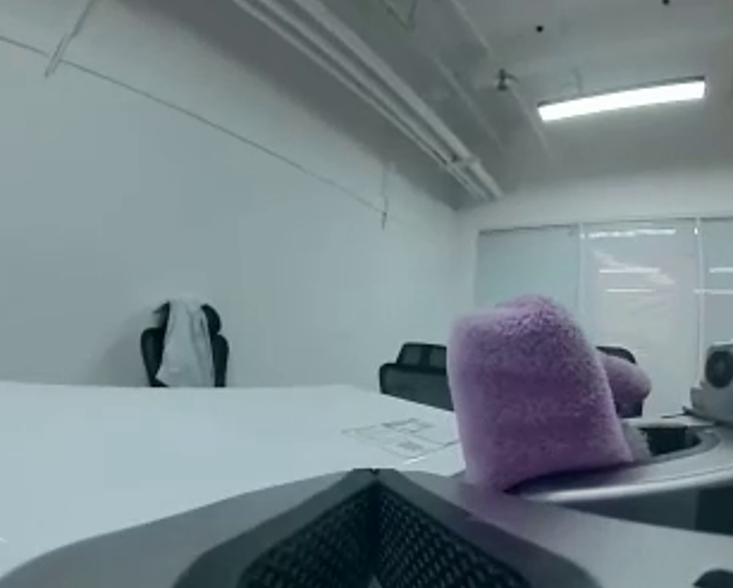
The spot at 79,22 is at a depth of 4.1 feet.
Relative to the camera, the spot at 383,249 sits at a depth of 9.9 feet.
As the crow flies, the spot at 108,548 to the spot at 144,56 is 7.4 feet.
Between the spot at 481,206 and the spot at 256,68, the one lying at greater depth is the spot at 481,206.
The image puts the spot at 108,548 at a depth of 0.2 feet.
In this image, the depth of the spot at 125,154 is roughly 5.0 feet.
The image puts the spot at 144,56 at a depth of 5.0 feet.
